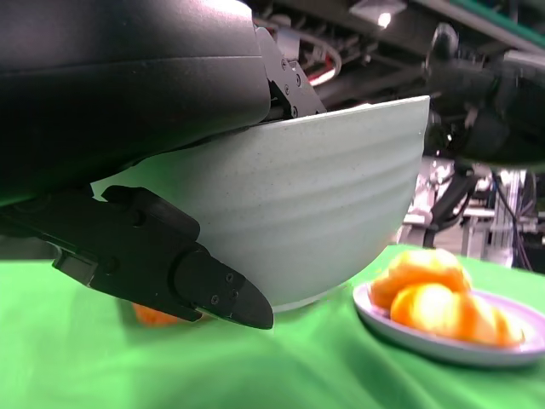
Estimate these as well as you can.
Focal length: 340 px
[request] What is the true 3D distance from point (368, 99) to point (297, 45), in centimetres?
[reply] 216.1
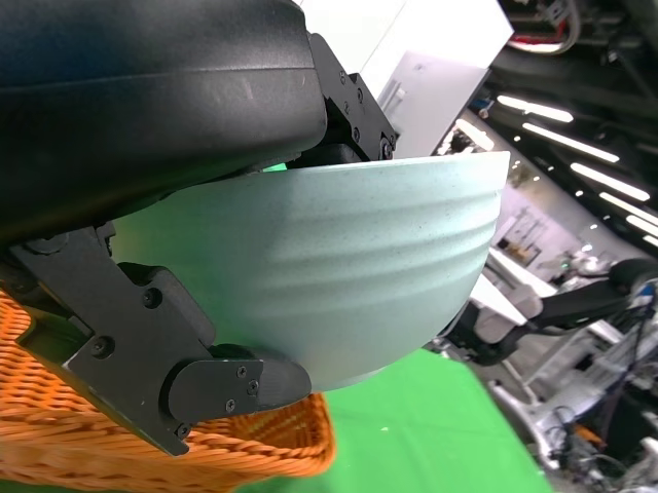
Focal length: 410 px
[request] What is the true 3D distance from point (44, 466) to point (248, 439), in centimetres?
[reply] 12.9
